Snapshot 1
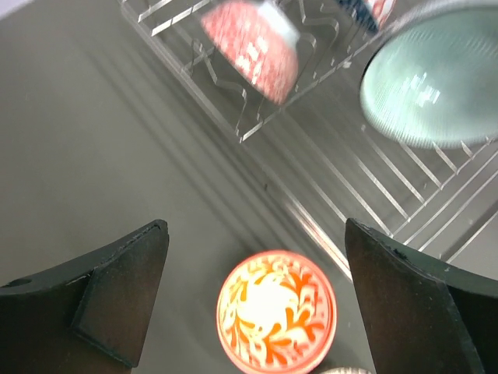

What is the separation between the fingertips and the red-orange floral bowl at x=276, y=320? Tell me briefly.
Around 21.4 cm to the red-orange floral bowl at x=276, y=320.

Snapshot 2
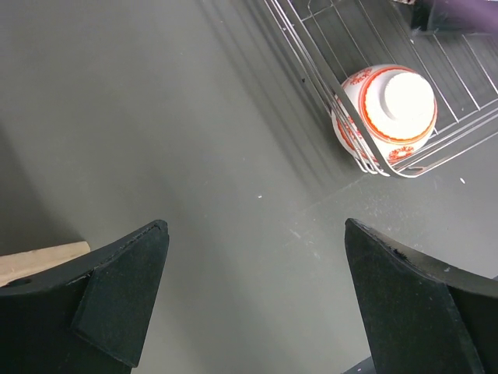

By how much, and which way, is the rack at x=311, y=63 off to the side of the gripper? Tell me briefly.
Roughly 6.9 cm right for the rack at x=311, y=63.

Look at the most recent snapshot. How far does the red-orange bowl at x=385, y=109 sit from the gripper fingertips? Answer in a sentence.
I'd put it at 21.3 cm.

